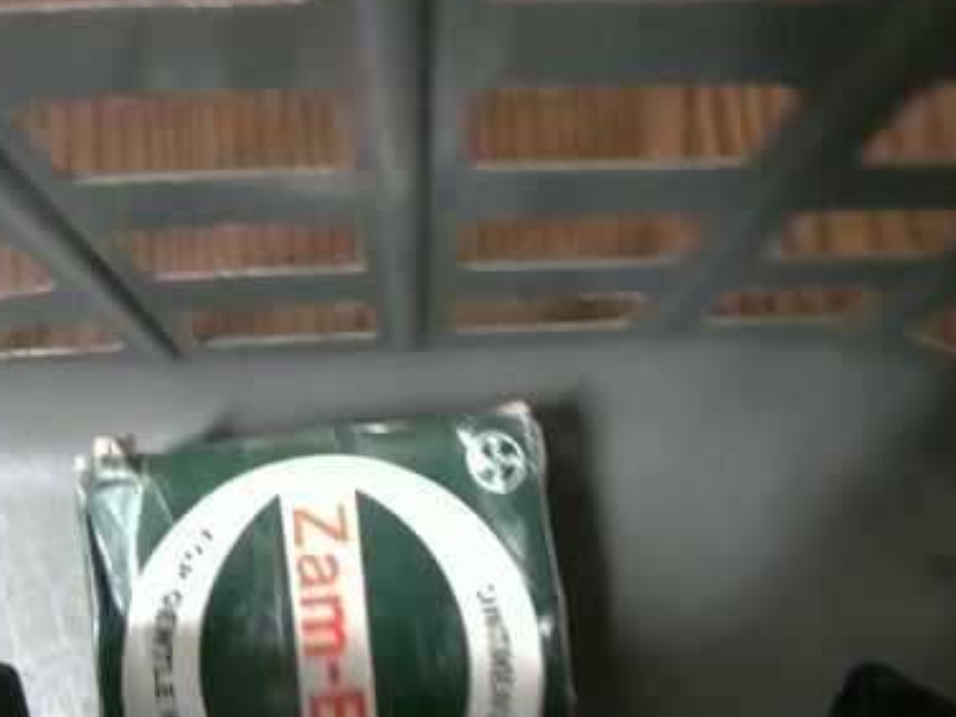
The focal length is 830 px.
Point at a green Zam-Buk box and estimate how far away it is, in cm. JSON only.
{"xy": [323, 573], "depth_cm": 10.5}
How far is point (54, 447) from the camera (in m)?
0.133
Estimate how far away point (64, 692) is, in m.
0.131
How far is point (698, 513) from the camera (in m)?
0.132
